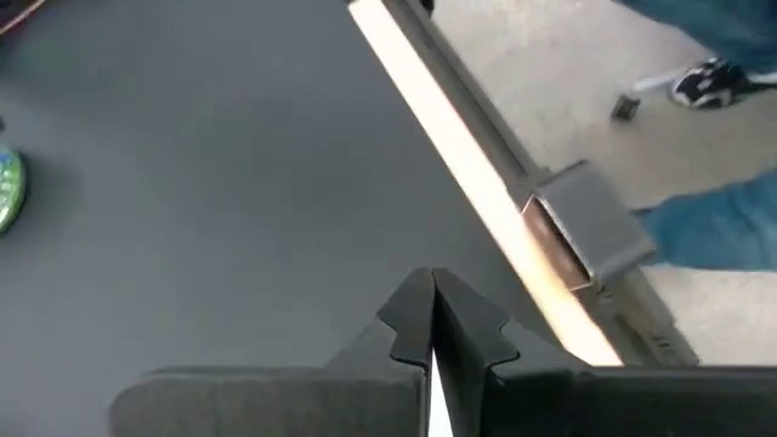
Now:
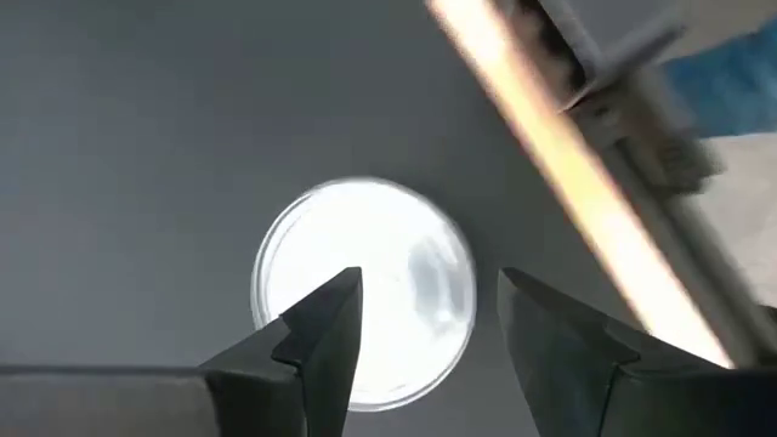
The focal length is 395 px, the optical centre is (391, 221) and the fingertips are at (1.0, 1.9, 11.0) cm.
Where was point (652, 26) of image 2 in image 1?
[631, 253]
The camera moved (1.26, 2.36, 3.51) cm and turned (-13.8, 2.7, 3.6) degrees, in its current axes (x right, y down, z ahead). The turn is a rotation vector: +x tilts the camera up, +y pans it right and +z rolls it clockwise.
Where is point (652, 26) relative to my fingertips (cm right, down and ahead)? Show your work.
In image 1: (631, 253)
Lens distortion: small
Without the rotation = (631, 253) rotated by (13.8, -2.7, -3.6) degrees = (608, 143)
Shift in y = 143 - 26 = 117 px
Pixels from centre = 143 - 221 = -78 px
Depth = (focal length * move down - pixels from centre * move ahead) / shift = (395 * 2.36 - (-78) * 3.51) / 117 = (932.2 - (-273.78)) / 117 = 1205.98 / 117 = 10.3 cm
Right of the camera = (x - centre x) * depth / focal length = (652 - 391) * 10.3 / 395 = 6.8 cm
Down from the camera = (y - centre y) * depth / focal length = (26 - 221) * 10.3 / 395 = -5.1 cm
Offset = (right, down, depth) - fingertips = (6.8, -5.1, 10.3) - (1.0, 1.9, 11.0) = (5.8, -7.0, -0.7) cm
Would closing now pinch that exact spot? no
